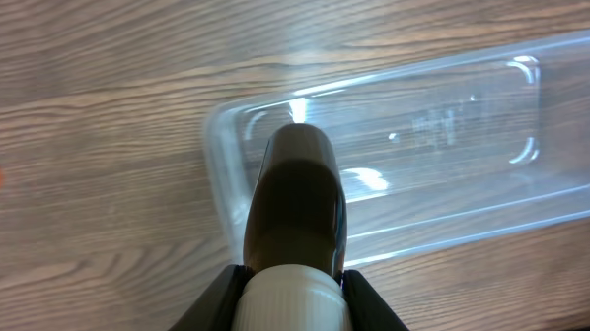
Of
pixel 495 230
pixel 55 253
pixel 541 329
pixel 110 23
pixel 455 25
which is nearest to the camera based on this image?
pixel 110 23

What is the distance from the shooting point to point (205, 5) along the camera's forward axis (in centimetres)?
27.8

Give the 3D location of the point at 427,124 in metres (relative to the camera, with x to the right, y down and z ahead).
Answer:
(0.130, -0.040, 0.316)

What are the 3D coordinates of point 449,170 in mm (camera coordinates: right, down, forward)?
(158, 6, 330)

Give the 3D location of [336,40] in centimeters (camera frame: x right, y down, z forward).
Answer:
(3.8, -11.4, 29.3)

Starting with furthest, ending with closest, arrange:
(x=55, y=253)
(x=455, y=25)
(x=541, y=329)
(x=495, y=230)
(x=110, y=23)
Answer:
1. (x=541, y=329)
2. (x=495, y=230)
3. (x=55, y=253)
4. (x=455, y=25)
5. (x=110, y=23)

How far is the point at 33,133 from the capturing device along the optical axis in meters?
0.291

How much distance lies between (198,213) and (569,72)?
0.392 meters

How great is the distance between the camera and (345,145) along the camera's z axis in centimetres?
31.5

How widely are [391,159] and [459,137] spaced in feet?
0.235

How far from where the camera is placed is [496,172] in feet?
1.096

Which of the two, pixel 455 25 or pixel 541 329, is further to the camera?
pixel 541 329

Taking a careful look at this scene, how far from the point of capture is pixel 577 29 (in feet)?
1.007

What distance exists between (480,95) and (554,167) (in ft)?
0.393

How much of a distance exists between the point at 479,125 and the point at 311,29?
0.626ft

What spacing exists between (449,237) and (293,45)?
0.259m

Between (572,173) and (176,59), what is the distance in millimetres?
419

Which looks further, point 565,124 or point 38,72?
point 565,124

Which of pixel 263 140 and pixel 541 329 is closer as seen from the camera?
pixel 263 140

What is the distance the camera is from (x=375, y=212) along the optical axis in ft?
1.096

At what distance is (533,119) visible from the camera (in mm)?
324

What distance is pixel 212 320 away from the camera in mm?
63

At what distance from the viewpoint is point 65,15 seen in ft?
0.891
